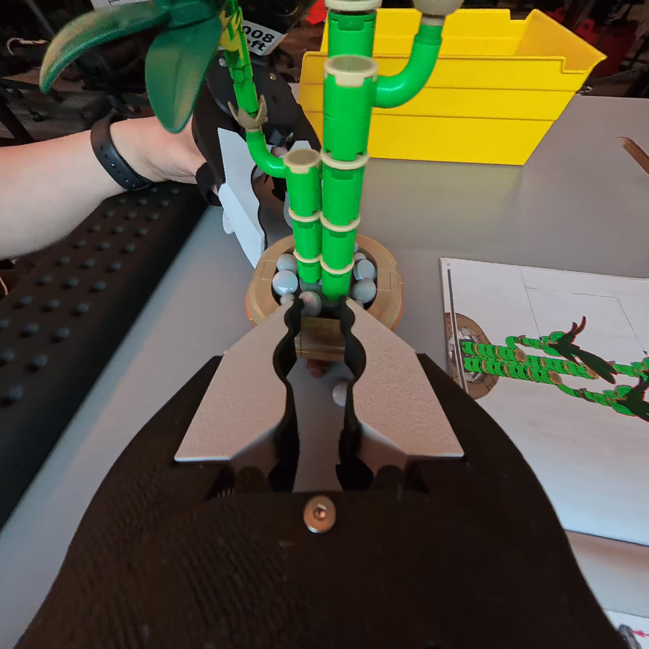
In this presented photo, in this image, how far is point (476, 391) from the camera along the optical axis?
0.589ft

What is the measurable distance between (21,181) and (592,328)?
19.51 inches

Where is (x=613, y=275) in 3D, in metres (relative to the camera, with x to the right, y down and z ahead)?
(0.252, -0.042, 0.238)

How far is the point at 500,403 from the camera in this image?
0.175m

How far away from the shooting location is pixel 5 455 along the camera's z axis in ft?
0.485

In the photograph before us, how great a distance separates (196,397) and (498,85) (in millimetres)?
389

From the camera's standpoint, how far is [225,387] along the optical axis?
82 millimetres

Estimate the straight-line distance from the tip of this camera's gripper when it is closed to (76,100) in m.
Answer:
3.470

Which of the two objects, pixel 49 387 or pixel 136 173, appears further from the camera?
pixel 136 173

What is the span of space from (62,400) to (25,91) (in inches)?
150.11

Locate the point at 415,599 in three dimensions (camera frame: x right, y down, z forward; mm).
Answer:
(14, 41, 41)

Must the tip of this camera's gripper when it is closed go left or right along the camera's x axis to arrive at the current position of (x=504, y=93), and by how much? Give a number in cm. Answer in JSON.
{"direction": "right", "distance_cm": 18.7}

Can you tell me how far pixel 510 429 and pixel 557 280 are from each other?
15.2cm

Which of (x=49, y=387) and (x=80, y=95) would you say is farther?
(x=80, y=95)

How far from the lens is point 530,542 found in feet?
0.163

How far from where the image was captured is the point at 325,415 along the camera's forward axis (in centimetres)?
17.6

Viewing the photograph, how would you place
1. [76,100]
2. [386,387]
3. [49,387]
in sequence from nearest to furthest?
[386,387] → [49,387] → [76,100]

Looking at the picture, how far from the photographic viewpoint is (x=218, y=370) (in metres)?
0.089

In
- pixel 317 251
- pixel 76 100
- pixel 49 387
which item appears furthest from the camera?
pixel 76 100

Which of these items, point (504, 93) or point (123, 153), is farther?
point (504, 93)

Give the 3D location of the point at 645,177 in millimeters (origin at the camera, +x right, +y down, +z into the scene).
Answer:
(383, -176, 326)

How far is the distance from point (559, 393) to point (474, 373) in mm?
53

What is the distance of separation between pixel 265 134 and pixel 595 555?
0.330 metres

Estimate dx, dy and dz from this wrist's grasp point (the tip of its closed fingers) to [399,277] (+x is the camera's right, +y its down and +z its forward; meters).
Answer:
(0.048, -0.016, 0.016)

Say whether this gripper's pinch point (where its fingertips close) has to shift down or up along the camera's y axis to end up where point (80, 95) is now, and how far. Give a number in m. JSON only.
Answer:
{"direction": "up", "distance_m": 1.926}

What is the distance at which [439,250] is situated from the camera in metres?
0.260

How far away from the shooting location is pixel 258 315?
15.9cm
